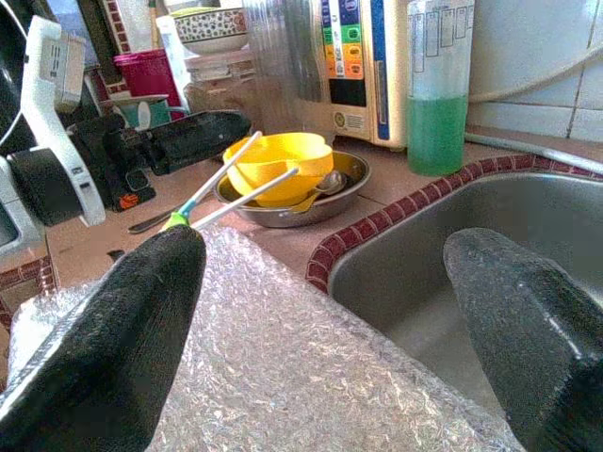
> How far is point (301, 170) from where the picture was taken?
35.2 cm.
> If I'm looking through this camera, how far away is point (274, 174)?
35.6 cm.
> Estimate how far point (301, 170) lies from point (404, 363) in the physical scene.
21.0 cm.
> Please tell me the depth of point (411, 371) as seen from the camera.
17.9 cm.
> Of point (76, 173) and point (404, 363), is the latter farther from the camera? (Y/N)
N.
> how about point (238, 383), is it farther than 8 cm from the camera
(Y/N)
Y.
